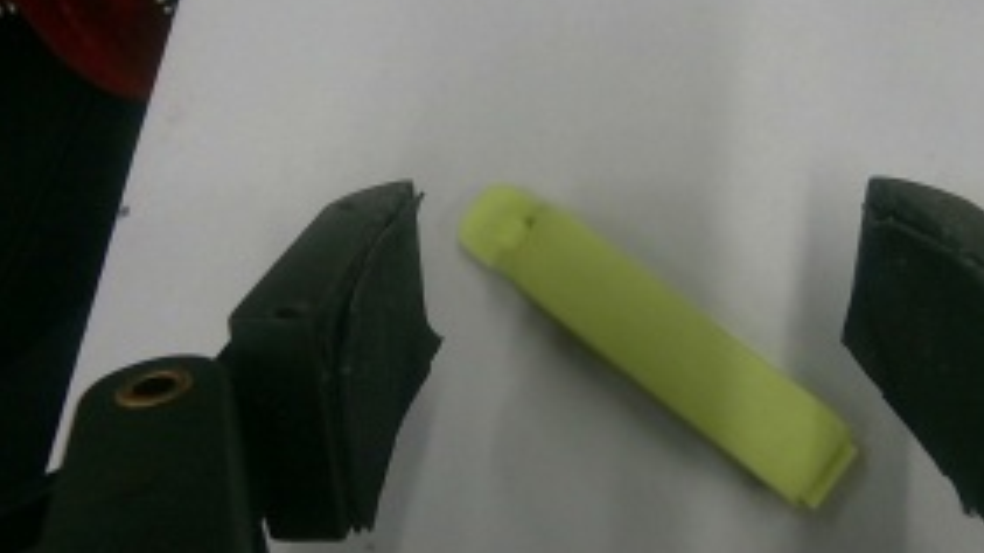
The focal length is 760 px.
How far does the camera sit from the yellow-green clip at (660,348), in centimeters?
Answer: 10.3 cm, roughly.
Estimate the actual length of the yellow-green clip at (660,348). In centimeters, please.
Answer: My estimate is 6.7 cm.
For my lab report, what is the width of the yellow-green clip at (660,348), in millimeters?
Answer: Around 13 mm across.
